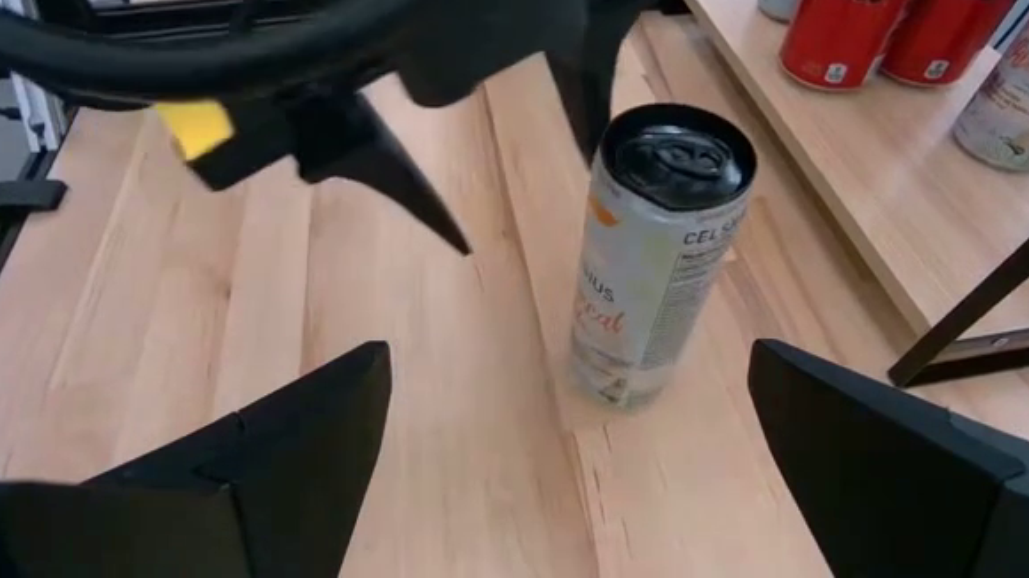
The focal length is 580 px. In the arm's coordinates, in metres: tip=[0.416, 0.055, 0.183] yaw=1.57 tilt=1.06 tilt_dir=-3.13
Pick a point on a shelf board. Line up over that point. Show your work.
Shelf board: at (935, 213)
Spot straight below the gripper: below the picture
Offset right in the picture: about 0.228 m
Offset up in the picture: about 0.180 m
Picture right, in the arm's axes = (cos(yaw), sin(yaw)) = (cos(1.57), sin(1.57)) = (0.001, 1.000)
Picture up, in the arm's axes = (-sin(yaw), cos(yaw)) = (-1.000, 0.001)
Move = offset right * picture right + offset up * picture up = 0.228 * (0.001, 1.000) + 0.180 * (-1.000, 0.001) = (-0.180, 0.228) m
Target = tip + move = (0.416, 0.055) + (-0.180, 0.228) = (0.236, 0.283) m
Distance to move = sqrt((-0.180)^2 + 0.228^2) = 0.290 m
Lined up already (within 0.02 m)? 0.290 >= 0.02, so no
